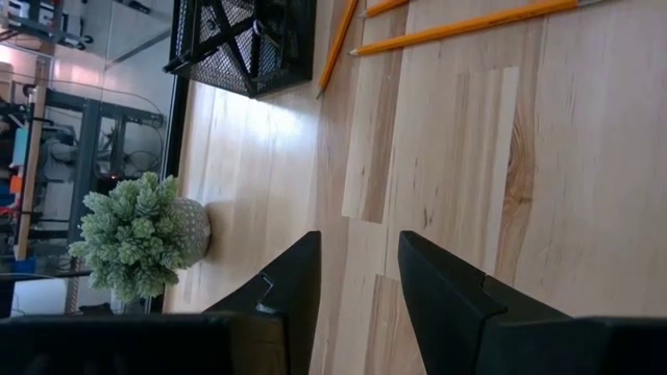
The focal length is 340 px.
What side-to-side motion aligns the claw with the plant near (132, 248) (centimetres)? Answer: left 22.7 cm
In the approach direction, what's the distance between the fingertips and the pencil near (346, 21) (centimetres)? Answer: about 23.9 cm
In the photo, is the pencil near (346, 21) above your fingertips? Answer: yes
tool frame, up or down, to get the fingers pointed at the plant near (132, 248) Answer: down
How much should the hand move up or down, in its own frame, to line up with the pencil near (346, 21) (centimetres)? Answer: up 9.5 cm
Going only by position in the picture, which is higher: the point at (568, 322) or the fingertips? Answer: the fingertips
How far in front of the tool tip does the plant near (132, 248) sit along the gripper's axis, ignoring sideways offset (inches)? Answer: about 8.6 in
